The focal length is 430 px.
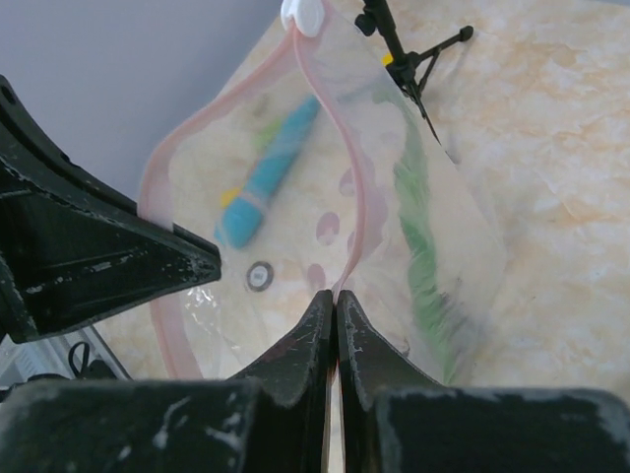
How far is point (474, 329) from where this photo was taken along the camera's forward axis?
40.3 centimetres

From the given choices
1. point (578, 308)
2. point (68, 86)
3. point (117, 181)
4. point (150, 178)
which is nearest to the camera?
point (150, 178)

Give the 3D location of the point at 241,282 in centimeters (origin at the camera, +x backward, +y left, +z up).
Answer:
(-55.4, 9.3, -5.9)

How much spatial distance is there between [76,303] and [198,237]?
59mm

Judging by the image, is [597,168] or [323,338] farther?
[597,168]

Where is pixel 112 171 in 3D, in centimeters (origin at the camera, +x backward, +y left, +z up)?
(-72.2, 33.0, 10.6)

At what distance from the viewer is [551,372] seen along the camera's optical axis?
1.182 feet

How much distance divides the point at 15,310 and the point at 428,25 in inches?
22.64

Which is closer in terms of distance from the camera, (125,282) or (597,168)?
(125,282)

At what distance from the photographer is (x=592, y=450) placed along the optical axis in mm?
29

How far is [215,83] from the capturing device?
77.1 centimetres

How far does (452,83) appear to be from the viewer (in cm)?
51.7

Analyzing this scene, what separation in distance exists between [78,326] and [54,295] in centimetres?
1.7

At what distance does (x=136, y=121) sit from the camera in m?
0.710

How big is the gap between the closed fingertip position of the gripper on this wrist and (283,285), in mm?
380

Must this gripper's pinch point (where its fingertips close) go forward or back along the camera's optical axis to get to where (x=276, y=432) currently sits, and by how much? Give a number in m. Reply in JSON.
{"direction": "back", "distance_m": 0.105}

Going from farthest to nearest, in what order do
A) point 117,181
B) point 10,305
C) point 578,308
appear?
point 117,181 → point 578,308 → point 10,305

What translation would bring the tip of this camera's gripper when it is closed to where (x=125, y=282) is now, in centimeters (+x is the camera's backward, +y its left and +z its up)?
(-5.0, 9.3, 0.1)

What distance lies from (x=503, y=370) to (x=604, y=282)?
0.122 meters

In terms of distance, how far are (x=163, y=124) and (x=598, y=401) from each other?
79.2cm

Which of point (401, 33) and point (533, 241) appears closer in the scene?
point (533, 241)

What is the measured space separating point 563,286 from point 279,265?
31.9 centimetres

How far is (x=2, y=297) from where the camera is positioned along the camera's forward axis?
0.171 m

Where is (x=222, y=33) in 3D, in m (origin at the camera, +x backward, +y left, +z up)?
(-0.737, 0.155, 0.346)

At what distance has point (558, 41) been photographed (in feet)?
1.546

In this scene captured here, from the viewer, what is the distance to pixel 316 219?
1.785 feet

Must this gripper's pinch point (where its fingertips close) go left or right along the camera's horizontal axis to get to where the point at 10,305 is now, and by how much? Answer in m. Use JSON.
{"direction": "left", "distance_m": 0.126}
